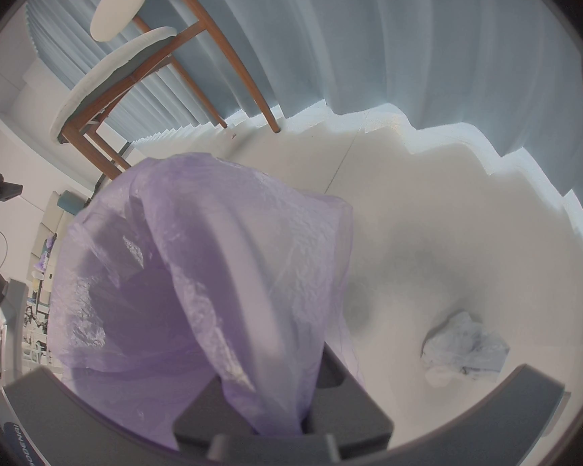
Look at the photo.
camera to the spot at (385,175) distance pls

I'd say 36.2 centimetres.

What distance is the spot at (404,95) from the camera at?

The camera is 30.0 centimetres from the spot at (404,95).

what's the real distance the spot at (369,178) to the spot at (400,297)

Straight line: 25.9 centimetres.

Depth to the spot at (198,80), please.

Depth: 49.1 centimetres.

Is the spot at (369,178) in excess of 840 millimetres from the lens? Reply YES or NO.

NO

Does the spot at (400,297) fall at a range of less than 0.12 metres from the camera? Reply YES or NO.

NO

